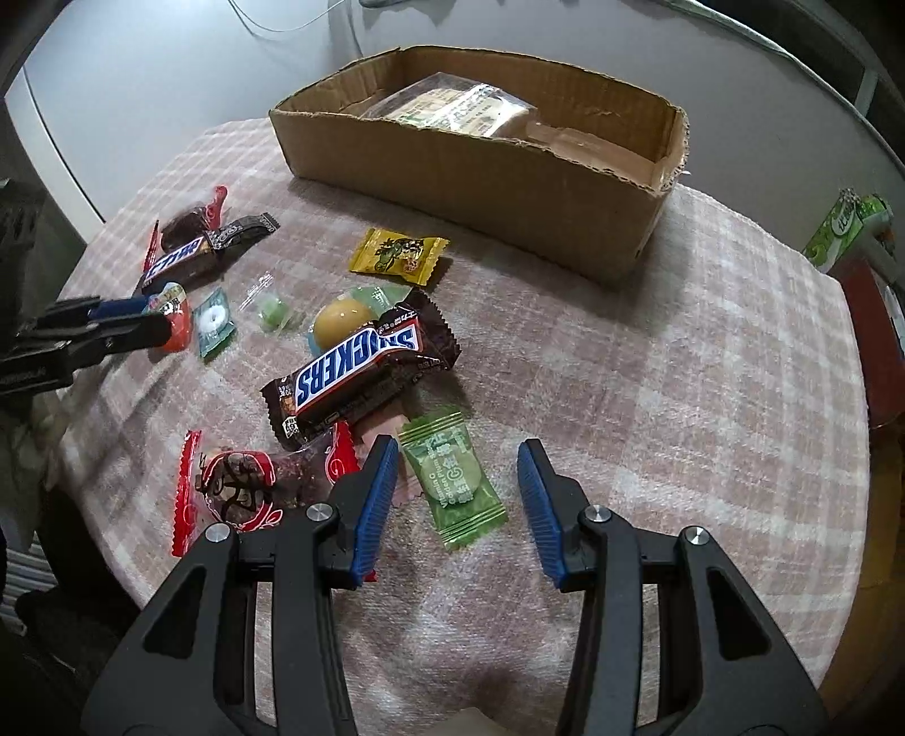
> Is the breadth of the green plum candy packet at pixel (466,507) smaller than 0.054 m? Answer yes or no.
yes
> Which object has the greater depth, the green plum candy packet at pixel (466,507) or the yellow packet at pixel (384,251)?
the yellow packet
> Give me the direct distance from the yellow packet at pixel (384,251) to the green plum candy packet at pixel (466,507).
approx. 127 mm
